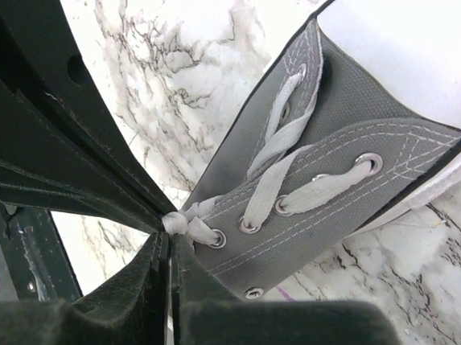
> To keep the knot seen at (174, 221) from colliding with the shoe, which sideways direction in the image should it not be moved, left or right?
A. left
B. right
B.
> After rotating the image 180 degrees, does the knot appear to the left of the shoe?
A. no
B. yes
A.
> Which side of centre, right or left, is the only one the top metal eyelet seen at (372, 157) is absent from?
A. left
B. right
A.
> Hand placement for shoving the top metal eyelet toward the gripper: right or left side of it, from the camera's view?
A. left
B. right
B.
